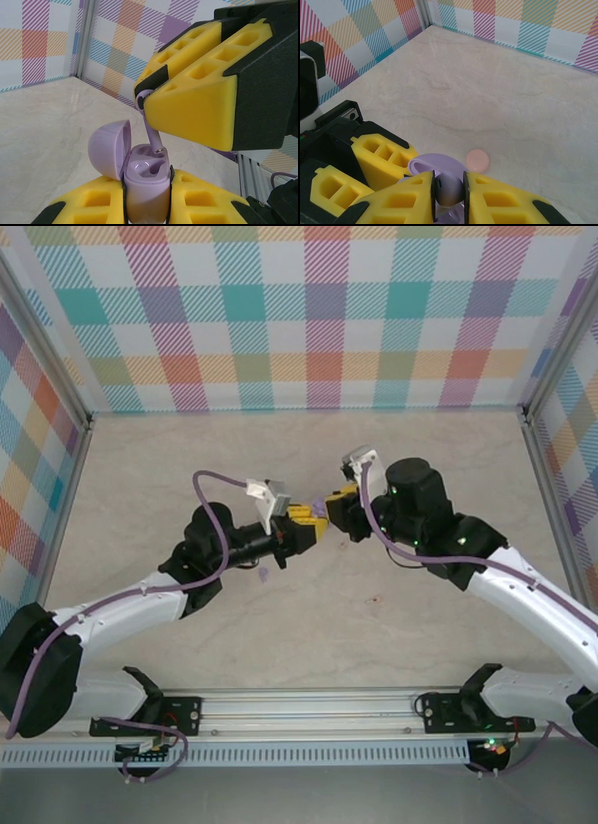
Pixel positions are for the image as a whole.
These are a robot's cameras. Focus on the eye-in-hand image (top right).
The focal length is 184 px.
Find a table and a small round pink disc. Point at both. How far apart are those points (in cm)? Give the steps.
Table: pixel (509, 93), depth ≈ 48.1 cm
Small round pink disc: pixel (478, 160), depth ≈ 36.9 cm
Difference across the image ≈ 18.0 cm
Depth difference = 48.1 − 36.9 = 11.2 cm
Distance = √(difference across the image² + depth difference²) = √(18.0² + 11.2²) = 21.2 cm
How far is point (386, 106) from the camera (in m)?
0.53
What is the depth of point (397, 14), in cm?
71.2
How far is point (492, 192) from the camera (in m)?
0.07
